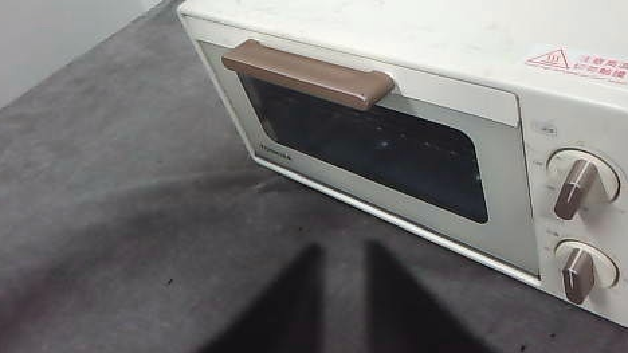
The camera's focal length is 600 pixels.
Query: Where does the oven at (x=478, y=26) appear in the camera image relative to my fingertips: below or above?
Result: In the camera image, the oven at (x=478, y=26) is above the fingertips.
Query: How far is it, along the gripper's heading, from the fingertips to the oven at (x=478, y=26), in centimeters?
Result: That'd be 23.8 cm.
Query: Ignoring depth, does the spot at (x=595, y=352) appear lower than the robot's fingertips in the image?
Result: Yes.
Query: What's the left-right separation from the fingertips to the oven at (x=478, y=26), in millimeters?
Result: For the oven at (x=478, y=26): 78 mm to the right.
